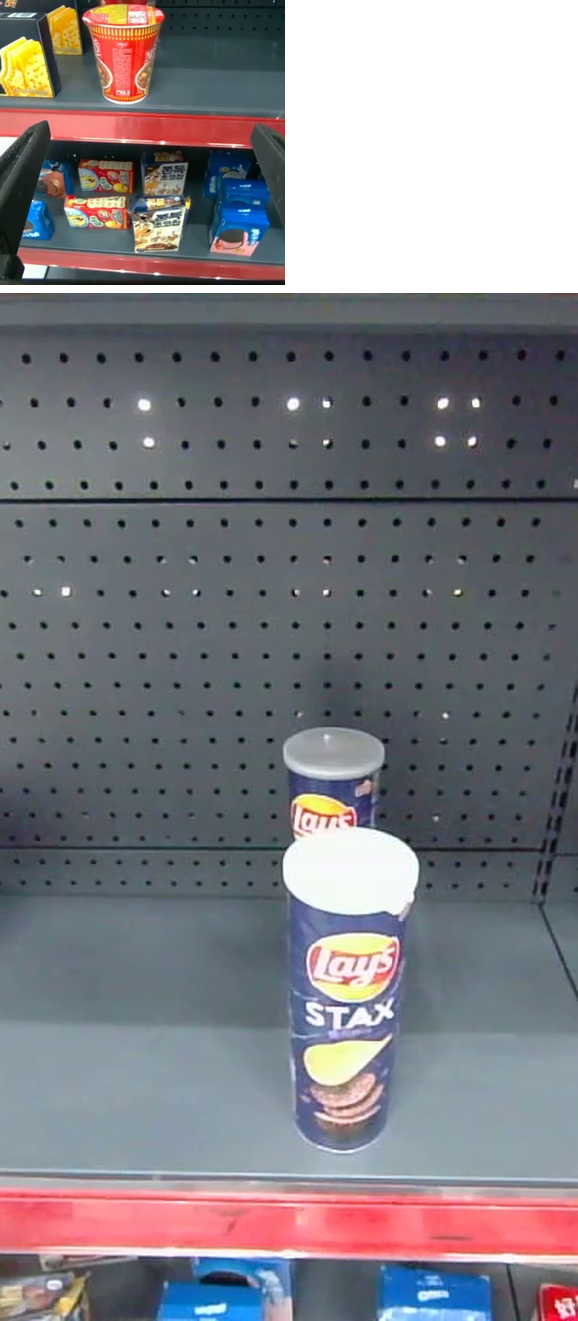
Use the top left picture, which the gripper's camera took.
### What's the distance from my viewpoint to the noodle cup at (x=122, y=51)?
About 280 millimeters

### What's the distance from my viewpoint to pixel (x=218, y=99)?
About 343 millimeters

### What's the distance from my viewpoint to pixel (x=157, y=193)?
About 642 millimeters

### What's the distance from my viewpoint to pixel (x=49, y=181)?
About 648 millimeters

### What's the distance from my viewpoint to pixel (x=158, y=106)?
About 325 millimeters

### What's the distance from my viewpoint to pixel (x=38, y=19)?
About 280 millimeters

